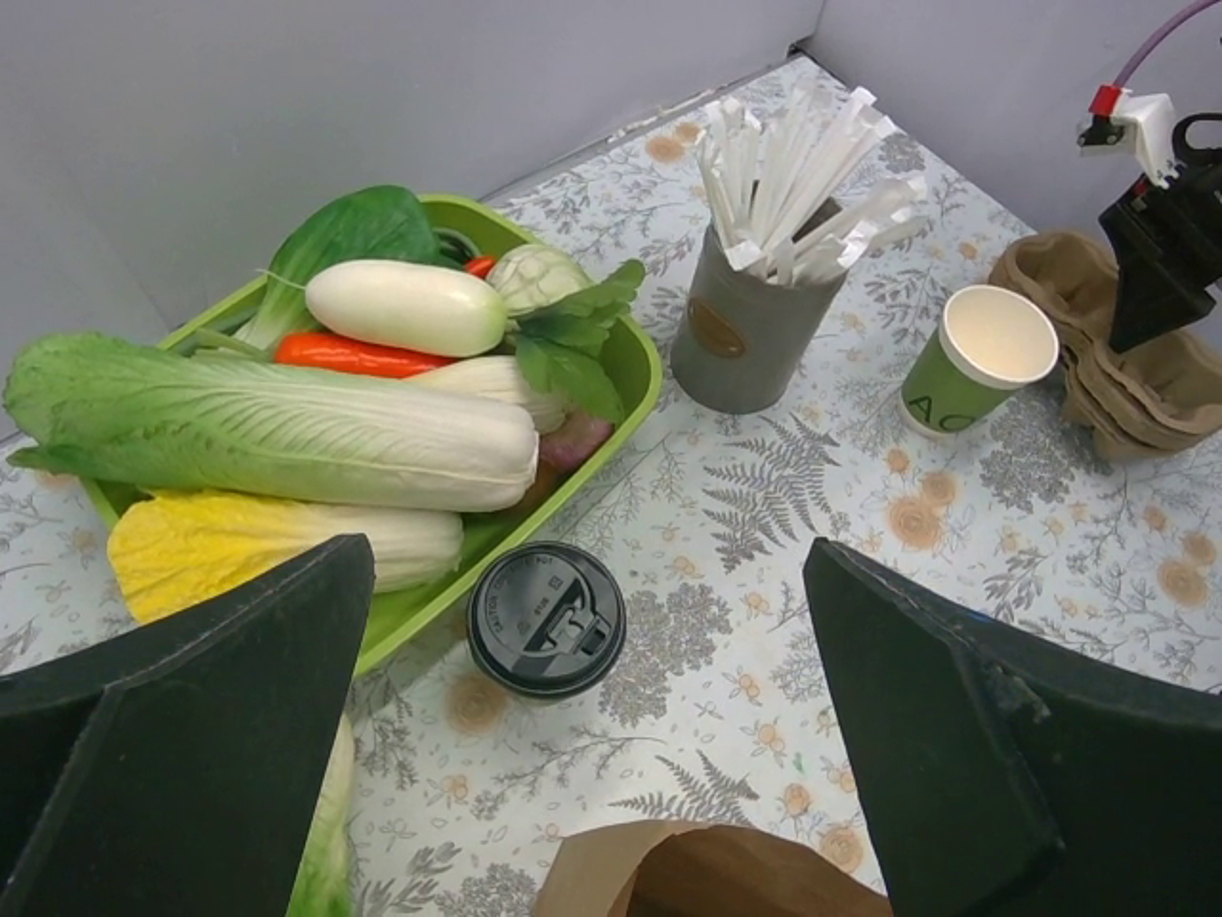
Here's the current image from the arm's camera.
1. Give me the range from the camera to the lidless green cup. Use cm. No need to be exact. Just the number.
55
2. What's the grasp width for the lidless green cup in cm? No need to be exact. Just the number.
8
3. In this picture, how far from the camera is the grey straw holder in cm? No need to be exact. Just the number.
54
4. Who is nearer to the camera, the green tray or the brown paper bag at (795,887)?
brown paper bag
